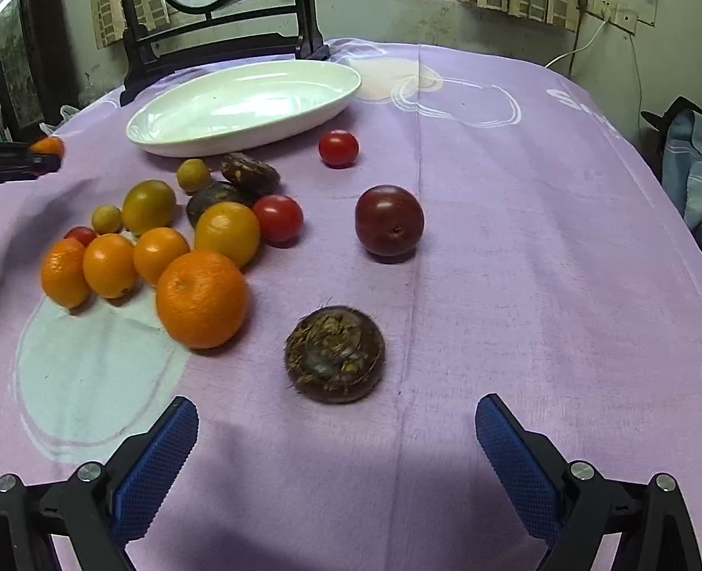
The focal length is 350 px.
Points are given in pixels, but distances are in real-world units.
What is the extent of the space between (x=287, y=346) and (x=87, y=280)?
134mm

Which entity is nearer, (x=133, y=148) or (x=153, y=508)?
(x=153, y=508)

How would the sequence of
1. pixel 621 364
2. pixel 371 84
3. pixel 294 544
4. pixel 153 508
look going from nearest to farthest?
pixel 153 508 < pixel 294 544 < pixel 621 364 < pixel 371 84

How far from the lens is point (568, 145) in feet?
0.909

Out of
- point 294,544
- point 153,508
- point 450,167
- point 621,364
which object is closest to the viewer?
point 153,508

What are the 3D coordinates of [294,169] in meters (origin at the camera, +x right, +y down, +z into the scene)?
(-0.043, -0.090, 0.256)

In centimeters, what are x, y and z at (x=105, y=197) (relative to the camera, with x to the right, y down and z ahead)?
(-22.5, -8.4, 25.3)

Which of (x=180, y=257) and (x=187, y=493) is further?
(x=180, y=257)

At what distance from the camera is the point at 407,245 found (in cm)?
17.9

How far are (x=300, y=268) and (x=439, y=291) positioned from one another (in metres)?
0.076

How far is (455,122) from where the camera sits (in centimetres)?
29.4

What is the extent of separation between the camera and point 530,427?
12.3 cm

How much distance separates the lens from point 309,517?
0.350 feet

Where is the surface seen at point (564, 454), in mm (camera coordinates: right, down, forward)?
(91, 69, 113)

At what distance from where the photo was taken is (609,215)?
0.211 meters

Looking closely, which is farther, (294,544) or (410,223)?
(410,223)

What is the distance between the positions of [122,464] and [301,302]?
11.9cm

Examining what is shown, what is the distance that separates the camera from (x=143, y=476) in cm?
6.6

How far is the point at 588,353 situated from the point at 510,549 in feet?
0.331

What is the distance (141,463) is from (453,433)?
11.1 cm

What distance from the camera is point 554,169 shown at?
0.805 ft

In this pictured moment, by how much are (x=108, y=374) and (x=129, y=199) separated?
119 millimetres

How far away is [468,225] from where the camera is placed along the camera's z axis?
0.667 feet
